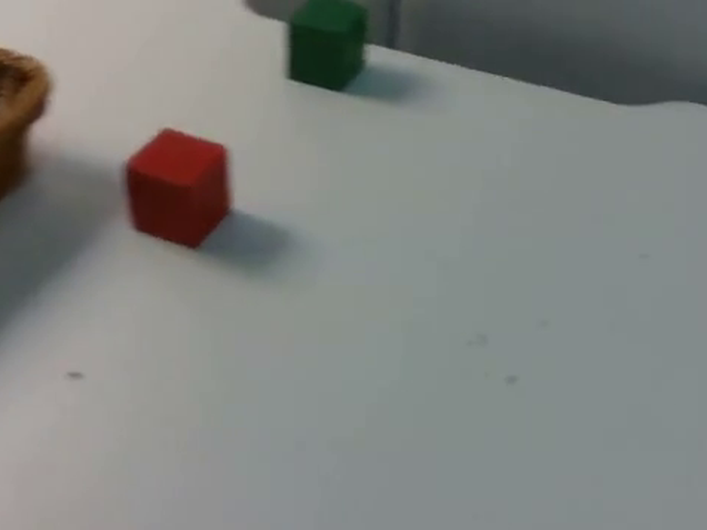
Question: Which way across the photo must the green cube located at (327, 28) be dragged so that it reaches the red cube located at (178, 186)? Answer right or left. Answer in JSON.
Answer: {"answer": "left"}

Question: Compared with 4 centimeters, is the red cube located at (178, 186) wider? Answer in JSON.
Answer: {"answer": true}

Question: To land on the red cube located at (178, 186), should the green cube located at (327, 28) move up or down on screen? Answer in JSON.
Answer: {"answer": "down"}

